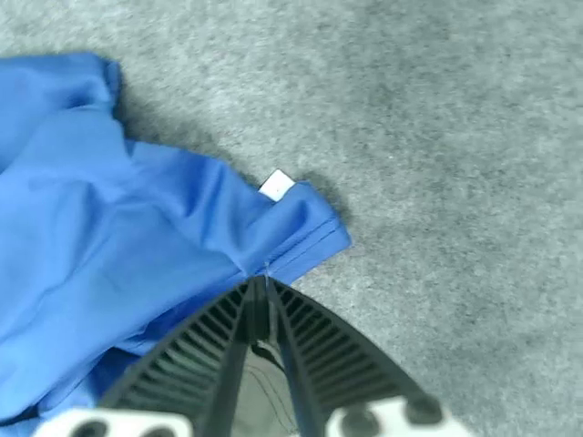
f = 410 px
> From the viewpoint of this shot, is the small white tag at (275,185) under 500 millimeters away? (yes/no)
Yes
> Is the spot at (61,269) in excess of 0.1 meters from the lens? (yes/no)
Yes
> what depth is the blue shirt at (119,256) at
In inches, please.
8.2 inches
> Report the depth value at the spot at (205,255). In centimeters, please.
21.3 centimeters
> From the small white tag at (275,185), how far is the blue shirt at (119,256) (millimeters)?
89 millimeters
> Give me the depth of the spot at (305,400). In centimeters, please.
8.6 centimeters
